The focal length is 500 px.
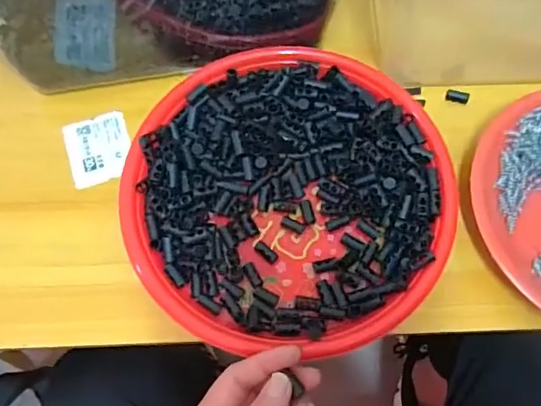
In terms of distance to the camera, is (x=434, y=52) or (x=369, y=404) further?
(x=369, y=404)

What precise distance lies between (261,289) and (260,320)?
0.023 m

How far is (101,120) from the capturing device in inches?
16.51

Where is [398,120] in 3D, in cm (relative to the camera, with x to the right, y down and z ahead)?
(10.0, -6.4, 38.4)

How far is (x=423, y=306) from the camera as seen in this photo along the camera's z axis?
14.44 inches

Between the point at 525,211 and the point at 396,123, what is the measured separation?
0.121m

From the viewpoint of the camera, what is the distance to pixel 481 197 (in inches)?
14.20

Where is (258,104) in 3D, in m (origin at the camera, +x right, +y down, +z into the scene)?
(-0.010, -0.078, 0.393)

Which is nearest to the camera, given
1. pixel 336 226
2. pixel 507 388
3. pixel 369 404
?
pixel 336 226

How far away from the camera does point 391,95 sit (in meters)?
0.396

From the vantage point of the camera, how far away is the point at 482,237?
0.352 metres

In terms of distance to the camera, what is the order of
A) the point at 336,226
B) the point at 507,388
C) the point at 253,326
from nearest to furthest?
the point at 253,326 < the point at 336,226 < the point at 507,388

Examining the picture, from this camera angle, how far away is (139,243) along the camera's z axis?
35.6 centimetres

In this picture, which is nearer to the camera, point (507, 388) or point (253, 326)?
point (253, 326)

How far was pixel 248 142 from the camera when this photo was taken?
0.384 metres

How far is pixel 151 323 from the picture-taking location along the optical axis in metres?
0.424

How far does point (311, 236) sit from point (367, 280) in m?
0.053

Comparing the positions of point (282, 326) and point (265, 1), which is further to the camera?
point (265, 1)

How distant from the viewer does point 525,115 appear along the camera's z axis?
1.264 ft

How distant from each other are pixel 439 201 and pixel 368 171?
0.056 m

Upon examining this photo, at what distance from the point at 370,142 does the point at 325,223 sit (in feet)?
0.235

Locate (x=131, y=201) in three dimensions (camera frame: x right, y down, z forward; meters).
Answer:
(-0.101, -0.001, 0.366)

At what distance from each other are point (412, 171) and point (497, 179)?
7.1cm
